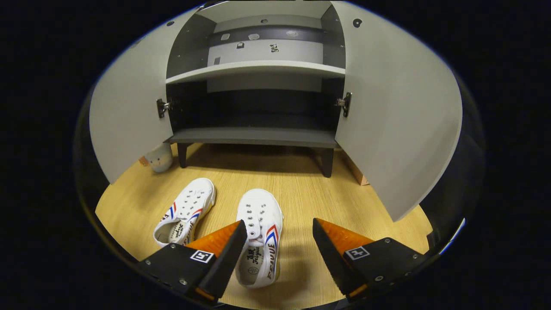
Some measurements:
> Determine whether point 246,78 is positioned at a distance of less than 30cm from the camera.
nope
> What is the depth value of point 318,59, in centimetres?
approximately 40.9cm
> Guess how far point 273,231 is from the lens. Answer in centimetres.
approximately 19.5cm
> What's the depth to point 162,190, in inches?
approximately 11.9in
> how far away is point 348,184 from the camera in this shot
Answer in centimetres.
approximately 36.3cm
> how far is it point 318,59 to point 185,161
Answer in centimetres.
approximately 69.2cm
